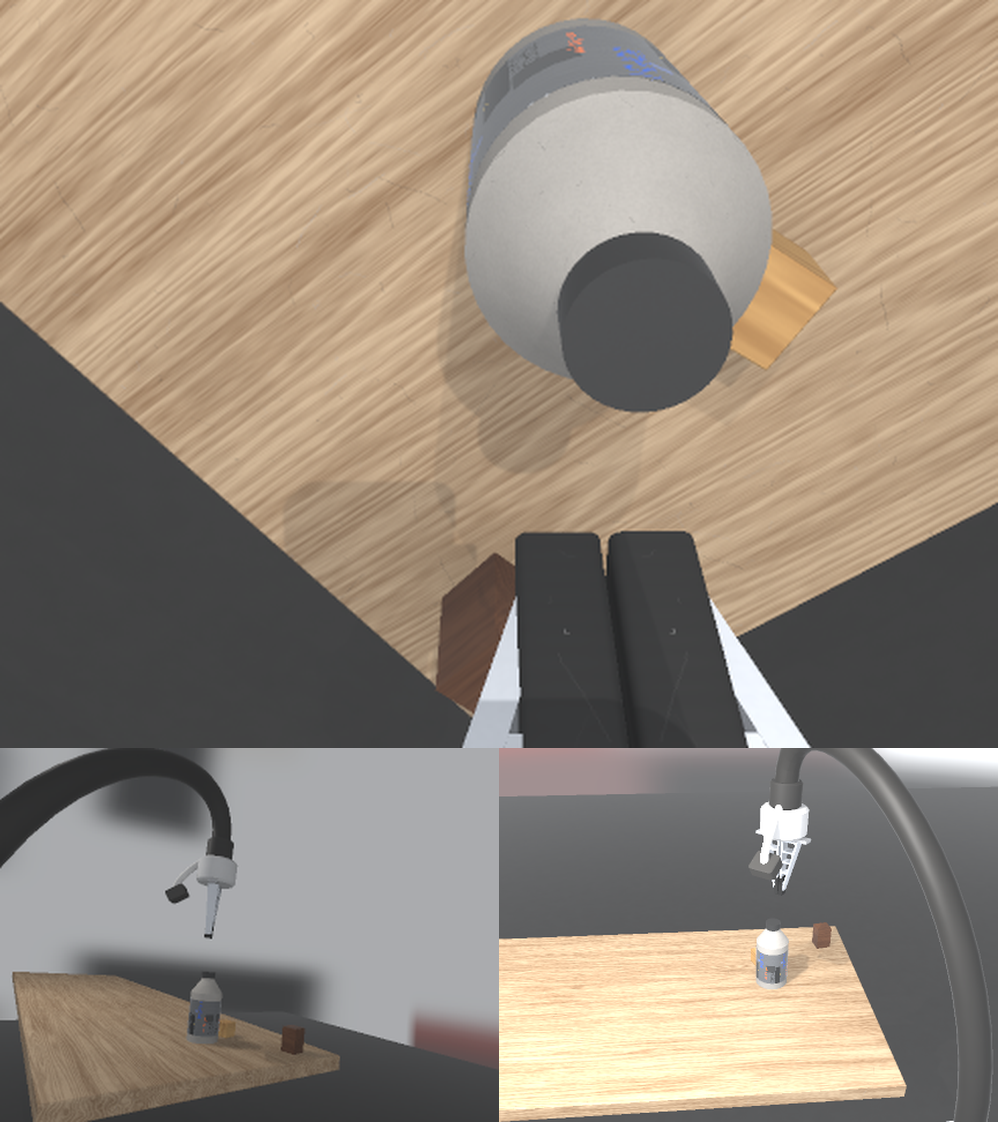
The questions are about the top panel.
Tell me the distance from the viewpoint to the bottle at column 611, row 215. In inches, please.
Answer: Approximately 7 in.
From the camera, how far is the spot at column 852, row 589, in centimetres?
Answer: Approximately 150 cm.
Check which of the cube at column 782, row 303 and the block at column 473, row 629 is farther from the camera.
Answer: The block.
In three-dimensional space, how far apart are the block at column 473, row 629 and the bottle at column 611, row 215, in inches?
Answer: Approximately 8 in.
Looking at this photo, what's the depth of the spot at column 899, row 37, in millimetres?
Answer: Approximately 277 mm.
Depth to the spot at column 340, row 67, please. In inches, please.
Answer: Approximately 11 in.
